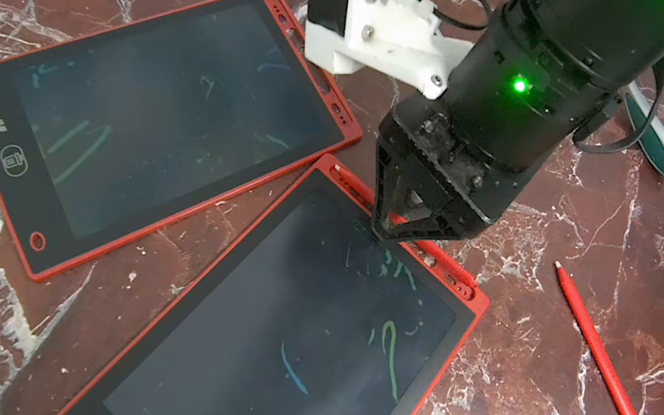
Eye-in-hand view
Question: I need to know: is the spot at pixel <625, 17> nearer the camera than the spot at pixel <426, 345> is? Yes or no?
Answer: yes

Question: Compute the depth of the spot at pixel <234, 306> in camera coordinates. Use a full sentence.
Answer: The range from the camera to the spot at pixel <234, 306> is 11.4 inches.

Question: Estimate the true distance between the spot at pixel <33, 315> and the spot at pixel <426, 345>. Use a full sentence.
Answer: The distance separating the spot at pixel <33, 315> and the spot at pixel <426, 345> is roughly 8.9 inches.

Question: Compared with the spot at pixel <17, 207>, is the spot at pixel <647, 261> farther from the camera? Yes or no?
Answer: yes

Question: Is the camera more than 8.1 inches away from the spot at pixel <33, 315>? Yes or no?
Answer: yes

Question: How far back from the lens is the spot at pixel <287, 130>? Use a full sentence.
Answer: The camera's distance to the spot at pixel <287, 130> comes out to 13.4 inches.

